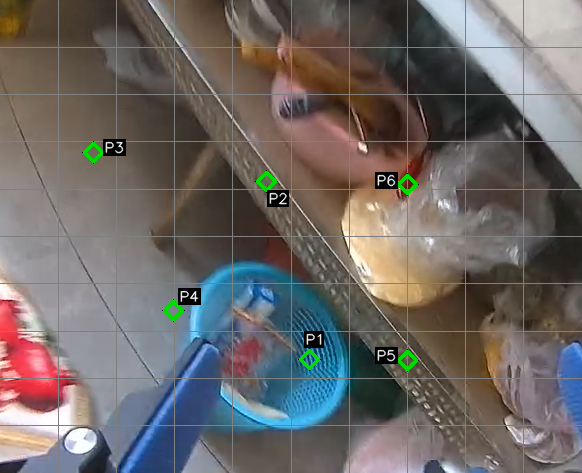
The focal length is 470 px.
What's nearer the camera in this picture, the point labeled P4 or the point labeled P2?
point labeled P2
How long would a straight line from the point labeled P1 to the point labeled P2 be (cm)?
30.1
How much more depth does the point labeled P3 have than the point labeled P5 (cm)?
33.4
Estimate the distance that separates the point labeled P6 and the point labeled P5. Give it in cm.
22.9
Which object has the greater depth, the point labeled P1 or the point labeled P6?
point labeled P1
